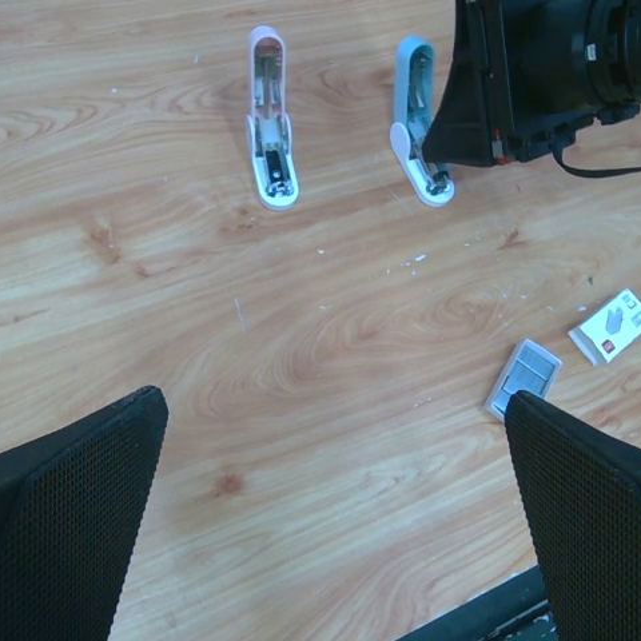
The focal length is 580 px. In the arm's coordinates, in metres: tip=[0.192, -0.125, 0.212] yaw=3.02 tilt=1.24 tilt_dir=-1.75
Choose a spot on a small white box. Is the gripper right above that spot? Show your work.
Small white box: pixel (622, 319)
Where the gripper would land: (270, 479)
Error right in the picture ≈ 0.238 m
Error up in the picture ≈ 0.117 m
Picture right, in the arm's axes = (cos(yaw), sin(yaw)) = (cos(3.02), sin(3.02)) = (-0.993, 0.121)
Picture up, in the arm's axes = (-sin(yaw), cos(yaw)) = (-0.121, -0.993)
Move = error right × picture right + error up × picture up = 0.238 × (-0.993, 0.121) + 0.117 × (-0.121, -0.993) = (-0.250, -0.087) m
Goal = tip + move = (0.192, -0.125) + (-0.250, -0.087) = (-0.058, -0.212) m
Distance to move = √((-0.250)² + (-0.087)²) = 0.265 m
Lined up (within 0.02 m)? 0.265 ≥ 0.02, so no
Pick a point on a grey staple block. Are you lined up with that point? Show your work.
Grey staple block: pixel (532, 367)
Where the gripper would land: (270, 479)
Error right in the picture ≈ 0.168 m
Error up in the picture ≈ 0.078 m
Picture right, in the arm's axes = (cos(yaw), sin(yaw)) = (cos(3.02), sin(3.02)) = (-0.993, 0.121)
Picture up, in the arm's axes = (-sin(yaw), cos(yaw)) = (-0.121, -0.993)
Move = error right × picture right + error up × picture up = 0.168 × (-0.993, 0.121) + 0.078 × (-0.121, -0.993) = (-0.176, -0.057) m
Goal = tip + move = (0.192, -0.125) + (-0.176, -0.057) = (0.016, -0.182) m
Distance to move = √((-0.176)² + (-0.057)²) = 0.185 m
Lined up (within 0.02 m)? 0.185 ≥ 0.02, so no
